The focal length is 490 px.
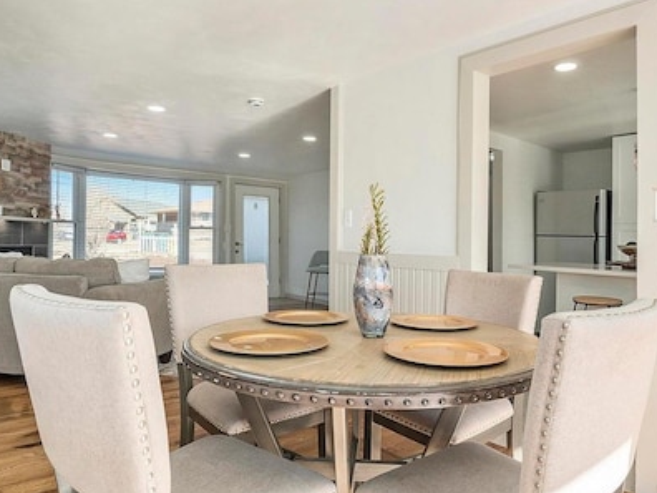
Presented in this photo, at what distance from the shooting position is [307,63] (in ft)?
10.5

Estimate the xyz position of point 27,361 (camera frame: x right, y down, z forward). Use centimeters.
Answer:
(-63, 24, 110)

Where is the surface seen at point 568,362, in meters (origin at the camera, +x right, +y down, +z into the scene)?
(0.42, 0.20, 0.81)

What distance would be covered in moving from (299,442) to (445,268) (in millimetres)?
1249

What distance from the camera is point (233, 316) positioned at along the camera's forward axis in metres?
2.25

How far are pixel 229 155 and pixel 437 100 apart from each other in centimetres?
421

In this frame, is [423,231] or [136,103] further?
[136,103]

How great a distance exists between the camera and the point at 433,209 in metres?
2.93

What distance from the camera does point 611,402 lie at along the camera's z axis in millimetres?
892

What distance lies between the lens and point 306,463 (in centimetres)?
181

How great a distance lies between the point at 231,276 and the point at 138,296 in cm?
172

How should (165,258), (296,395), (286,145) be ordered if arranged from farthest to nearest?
1. (165,258)
2. (286,145)
3. (296,395)

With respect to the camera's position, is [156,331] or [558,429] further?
[156,331]

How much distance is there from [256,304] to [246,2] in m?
1.41

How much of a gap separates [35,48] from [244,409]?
274cm

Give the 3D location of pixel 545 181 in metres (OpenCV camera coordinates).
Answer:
(2.60, -0.77, 5.68)

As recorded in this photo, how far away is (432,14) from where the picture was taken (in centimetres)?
242

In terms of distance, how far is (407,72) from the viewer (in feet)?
10.1

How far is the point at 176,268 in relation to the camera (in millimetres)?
2088

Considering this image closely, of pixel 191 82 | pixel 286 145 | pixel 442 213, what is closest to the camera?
pixel 442 213

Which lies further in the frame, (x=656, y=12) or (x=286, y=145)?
(x=286, y=145)

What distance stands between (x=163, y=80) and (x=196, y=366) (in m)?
2.87

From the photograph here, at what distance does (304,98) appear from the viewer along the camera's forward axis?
400 cm
